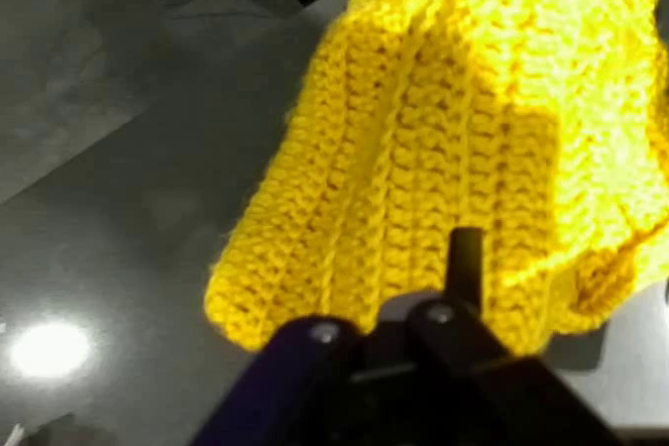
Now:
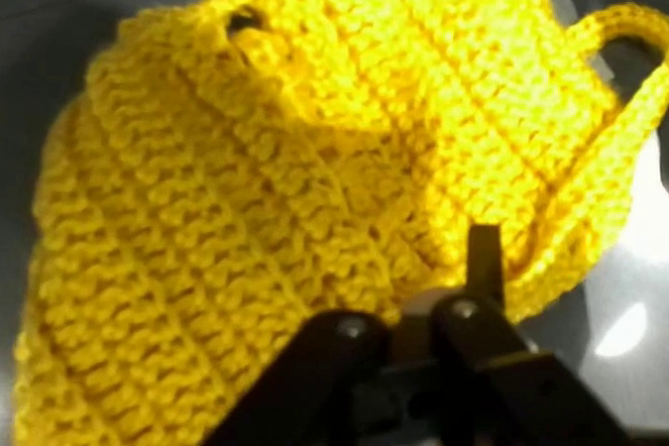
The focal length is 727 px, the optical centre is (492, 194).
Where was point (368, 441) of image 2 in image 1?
on the gripper
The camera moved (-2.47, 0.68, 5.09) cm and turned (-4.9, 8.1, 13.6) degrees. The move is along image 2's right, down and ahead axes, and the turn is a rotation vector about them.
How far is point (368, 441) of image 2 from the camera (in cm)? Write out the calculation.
In image 1: it moves with the camera, so can't triangulate
Estimated depth ≈ 11.4 cm
